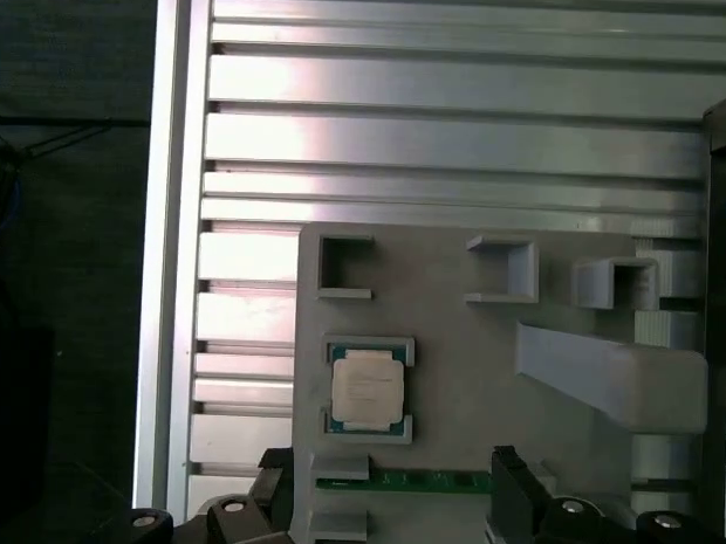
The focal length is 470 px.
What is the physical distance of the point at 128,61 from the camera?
1203mm

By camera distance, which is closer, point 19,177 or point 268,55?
point 268,55

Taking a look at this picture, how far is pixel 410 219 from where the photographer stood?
1.009ft

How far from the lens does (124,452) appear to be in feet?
3.70

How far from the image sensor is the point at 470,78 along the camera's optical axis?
0.31m

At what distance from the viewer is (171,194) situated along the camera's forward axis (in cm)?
30.9

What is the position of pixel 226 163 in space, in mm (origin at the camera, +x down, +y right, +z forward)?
(-73, -91, 312)

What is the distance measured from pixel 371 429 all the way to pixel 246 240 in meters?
0.15

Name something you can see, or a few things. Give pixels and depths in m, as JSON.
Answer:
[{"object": "grey plastic fixture", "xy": [460, 344], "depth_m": 0.297}]

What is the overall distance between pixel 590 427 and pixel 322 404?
173 mm

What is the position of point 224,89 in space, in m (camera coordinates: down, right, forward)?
(-0.122, -0.093, 0.312)

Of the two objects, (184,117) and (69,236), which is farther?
(69,236)

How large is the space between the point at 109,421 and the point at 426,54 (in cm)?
117.7

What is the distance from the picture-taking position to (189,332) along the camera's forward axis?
0.30 metres

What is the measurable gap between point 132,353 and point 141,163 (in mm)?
481

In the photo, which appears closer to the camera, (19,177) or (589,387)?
(589,387)

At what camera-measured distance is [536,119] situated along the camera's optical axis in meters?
0.31

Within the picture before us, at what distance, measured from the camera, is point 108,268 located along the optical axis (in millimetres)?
1164
